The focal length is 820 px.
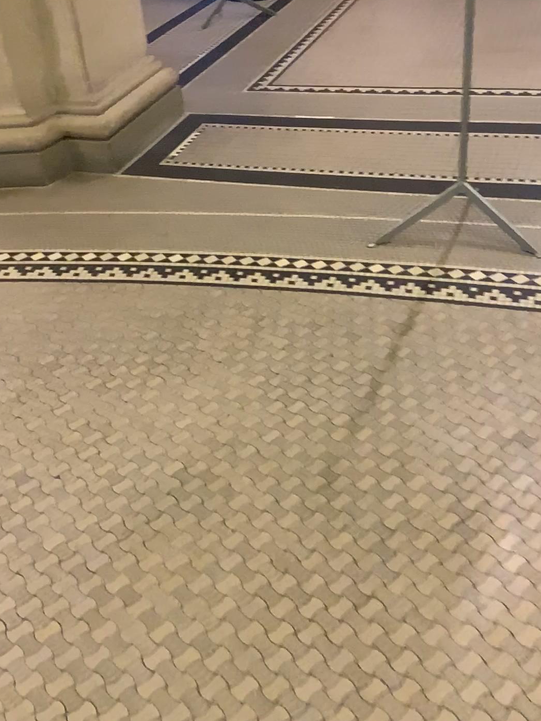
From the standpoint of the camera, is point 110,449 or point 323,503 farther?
point 110,449

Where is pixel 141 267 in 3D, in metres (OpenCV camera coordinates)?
(-0.43, -0.31, 2.73)

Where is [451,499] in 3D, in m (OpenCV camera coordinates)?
(0.39, 0.30, 1.76)

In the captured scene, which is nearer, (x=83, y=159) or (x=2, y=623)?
(x=2, y=623)

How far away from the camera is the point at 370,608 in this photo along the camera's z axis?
5.10ft

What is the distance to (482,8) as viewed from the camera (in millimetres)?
4977

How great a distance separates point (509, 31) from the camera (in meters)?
4.53

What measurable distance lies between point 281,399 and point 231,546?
0.49 meters

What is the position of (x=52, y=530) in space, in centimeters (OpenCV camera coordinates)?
(-47, 37, 179)

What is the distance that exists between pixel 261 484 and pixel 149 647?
46cm

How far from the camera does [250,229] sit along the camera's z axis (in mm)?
2902

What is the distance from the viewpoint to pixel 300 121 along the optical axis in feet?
12.3

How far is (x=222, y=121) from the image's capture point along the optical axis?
3811 mm

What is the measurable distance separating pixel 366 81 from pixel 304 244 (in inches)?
67.7

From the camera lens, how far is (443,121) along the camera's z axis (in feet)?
11.9

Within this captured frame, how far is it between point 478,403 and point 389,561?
0.54 meters

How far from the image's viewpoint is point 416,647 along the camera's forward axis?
1478 millimetres

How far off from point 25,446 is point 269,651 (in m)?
0.87

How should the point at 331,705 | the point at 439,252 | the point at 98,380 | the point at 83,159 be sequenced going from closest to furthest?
the point at 331,705
the point at 98,380
the point at 439,252
the point at 83,159

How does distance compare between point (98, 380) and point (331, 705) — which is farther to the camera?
point (98, 380)

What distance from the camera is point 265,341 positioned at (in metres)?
2.32

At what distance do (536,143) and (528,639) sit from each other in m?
2.33

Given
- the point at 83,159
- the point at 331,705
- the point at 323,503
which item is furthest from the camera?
the point at 83,159
